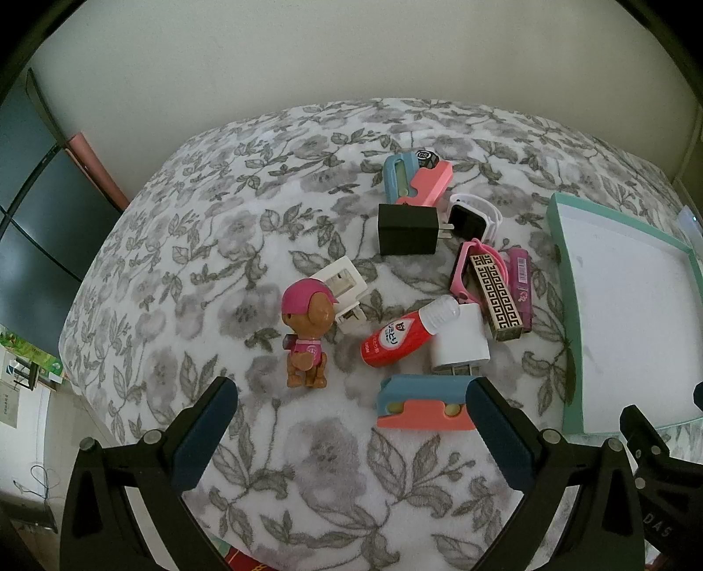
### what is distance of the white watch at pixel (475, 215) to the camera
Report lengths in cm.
21.0 centimeters

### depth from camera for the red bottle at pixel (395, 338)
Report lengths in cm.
17.7 centimeters

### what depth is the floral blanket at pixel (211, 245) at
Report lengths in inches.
12.1 inches

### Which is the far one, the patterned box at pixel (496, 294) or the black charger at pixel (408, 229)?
the black charger

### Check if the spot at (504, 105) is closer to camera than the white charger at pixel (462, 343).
no

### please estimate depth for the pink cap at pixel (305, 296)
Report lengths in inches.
6.8 inches

